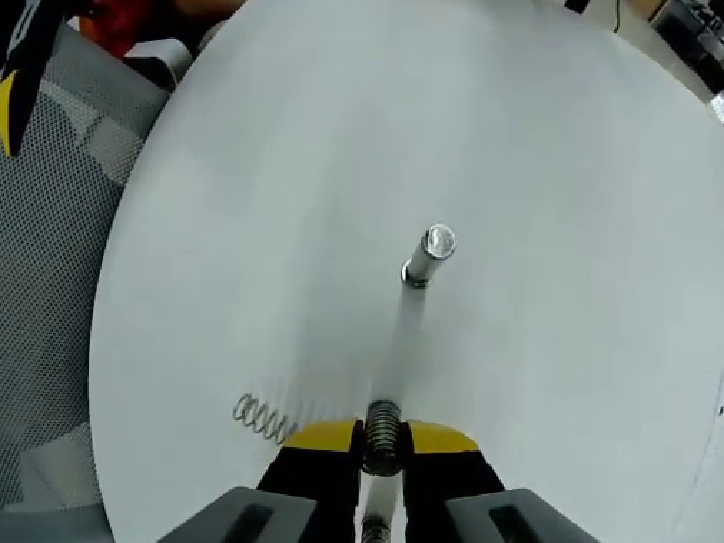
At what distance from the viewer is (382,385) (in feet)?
0.465

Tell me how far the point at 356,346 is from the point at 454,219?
0.278ft

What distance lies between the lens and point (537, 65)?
185 millimetres

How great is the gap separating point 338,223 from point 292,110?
0.299 ft

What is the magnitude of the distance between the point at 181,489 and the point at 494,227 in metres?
0.253

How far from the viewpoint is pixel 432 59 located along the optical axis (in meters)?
0.186

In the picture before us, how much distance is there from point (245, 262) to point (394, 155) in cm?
10.4

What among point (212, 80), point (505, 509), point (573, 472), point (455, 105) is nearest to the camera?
point (505, 509)

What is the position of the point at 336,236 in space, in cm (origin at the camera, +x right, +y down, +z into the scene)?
(-1.3, -1.8, 15.8)

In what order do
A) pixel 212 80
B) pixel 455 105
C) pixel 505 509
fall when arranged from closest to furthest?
pixel 505 509
pixel 455 105
pixel 212 80

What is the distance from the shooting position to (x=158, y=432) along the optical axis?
14.0cm

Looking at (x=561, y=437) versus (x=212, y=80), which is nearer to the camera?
(x=561, y=437)

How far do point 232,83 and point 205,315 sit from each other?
178 millimetres

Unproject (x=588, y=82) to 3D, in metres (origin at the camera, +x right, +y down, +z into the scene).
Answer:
(0.208, -0.184, 0.182)

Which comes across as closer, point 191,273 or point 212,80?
point 191,273

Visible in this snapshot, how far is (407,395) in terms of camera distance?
0.459 feet

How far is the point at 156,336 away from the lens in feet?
0.500

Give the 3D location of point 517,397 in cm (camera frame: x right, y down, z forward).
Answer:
(8.2, 6.7, 13.6)

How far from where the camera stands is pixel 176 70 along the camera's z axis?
198mm

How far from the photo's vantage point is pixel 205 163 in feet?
0.574

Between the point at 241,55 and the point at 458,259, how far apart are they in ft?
0.809

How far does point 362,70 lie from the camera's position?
0.606 feet

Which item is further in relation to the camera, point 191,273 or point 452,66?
point 452,66
